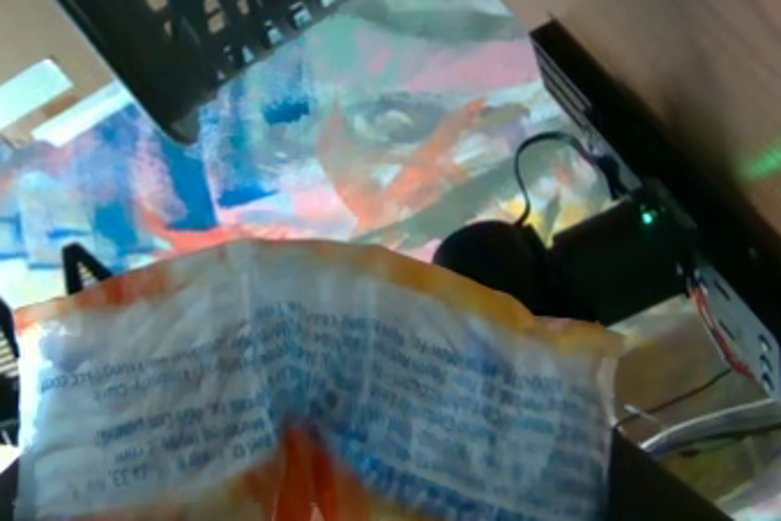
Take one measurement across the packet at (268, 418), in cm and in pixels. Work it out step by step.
Actual size ~ 5.9 cm
Opposite edges: (24, 418), (609, 418)
Size in the image = 609 - 24 = 585 px
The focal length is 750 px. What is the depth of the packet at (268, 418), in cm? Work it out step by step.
Depth = focal length * actual size / size in the image = 750 * 5.9 / 585 = 7.6 cm
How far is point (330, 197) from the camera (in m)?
1.125
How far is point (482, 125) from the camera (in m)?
1.097
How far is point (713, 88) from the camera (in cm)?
35.6
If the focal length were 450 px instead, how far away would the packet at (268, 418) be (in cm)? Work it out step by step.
Depth = focal length * actual size / size in the image = 450 * 5.9 / 585 = 4.5 cm
